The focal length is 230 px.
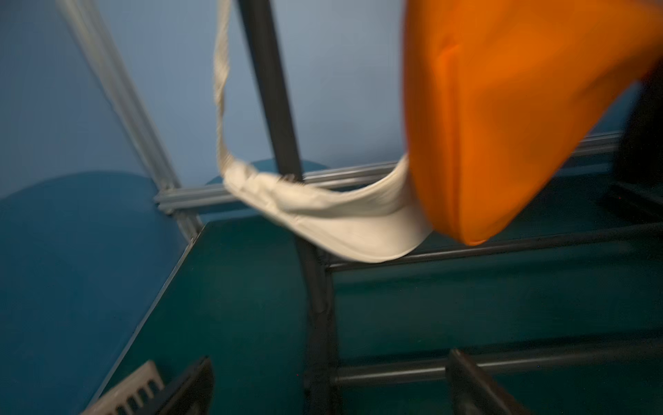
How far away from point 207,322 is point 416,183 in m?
0.33

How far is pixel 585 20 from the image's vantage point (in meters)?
0.10

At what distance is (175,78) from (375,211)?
442 millimetres

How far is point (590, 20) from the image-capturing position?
4.07 inches

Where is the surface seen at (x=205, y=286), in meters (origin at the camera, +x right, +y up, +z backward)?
(-0.198, -0.094, -0.381)

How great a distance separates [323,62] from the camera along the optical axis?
407 millimetres

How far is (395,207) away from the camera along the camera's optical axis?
0.18m

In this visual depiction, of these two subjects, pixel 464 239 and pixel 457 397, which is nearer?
pixel 457 397

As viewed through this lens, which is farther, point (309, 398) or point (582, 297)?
point (582, 297)

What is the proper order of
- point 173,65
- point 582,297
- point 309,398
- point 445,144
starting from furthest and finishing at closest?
point 173,65
point 582,297
point 309,398
point 445,144

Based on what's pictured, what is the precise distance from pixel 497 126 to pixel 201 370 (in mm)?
170

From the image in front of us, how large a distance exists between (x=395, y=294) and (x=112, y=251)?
1.508 feet

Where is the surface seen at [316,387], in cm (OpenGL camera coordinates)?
(-0.9, -13.9, -21.5)

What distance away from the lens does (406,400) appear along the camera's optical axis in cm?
22.7

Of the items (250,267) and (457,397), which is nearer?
(457,397)

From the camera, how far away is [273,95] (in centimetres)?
14.3

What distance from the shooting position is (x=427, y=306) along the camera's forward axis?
1.010 feet

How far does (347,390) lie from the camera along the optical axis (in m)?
0.24

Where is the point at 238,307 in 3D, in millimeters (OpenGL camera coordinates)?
(-130, -112, -341)

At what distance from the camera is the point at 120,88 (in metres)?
0.40

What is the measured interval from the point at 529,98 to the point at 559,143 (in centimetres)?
3.7

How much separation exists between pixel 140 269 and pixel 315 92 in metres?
0.44

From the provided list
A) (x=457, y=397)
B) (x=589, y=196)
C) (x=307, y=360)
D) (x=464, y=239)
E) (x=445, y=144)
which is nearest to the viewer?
(x=457, y=397)
